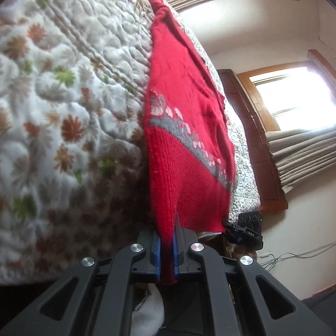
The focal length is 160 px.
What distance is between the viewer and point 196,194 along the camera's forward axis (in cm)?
19.8

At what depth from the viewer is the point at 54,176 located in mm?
61

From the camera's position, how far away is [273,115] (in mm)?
1506

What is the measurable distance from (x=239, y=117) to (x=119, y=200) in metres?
1.684

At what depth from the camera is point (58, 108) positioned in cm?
5.8

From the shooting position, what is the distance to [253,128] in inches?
55.97

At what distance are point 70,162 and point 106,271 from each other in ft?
0.196

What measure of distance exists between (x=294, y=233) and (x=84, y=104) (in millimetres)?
1727

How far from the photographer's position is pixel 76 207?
0.079 meters

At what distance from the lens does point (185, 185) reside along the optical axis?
0.165m

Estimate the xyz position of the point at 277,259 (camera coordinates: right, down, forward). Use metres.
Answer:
(1.070, 0.856, 1.065)

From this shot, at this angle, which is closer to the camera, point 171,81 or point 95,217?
point 95,217

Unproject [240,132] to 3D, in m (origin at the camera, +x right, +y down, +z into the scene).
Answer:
(0.458, -0.231, 0.919)

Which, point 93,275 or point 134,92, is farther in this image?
point 134,92

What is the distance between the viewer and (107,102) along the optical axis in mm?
90

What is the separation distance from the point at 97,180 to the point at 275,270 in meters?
1.749

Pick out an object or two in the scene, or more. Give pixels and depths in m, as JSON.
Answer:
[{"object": "wooden headboard", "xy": [250, 144], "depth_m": 1.383}, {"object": "floral quilt", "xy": [36, 124], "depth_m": 0.048}, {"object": "small red knit sweater", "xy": [186, 144], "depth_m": 0.165}]

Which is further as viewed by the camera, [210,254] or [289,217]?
[289,217]
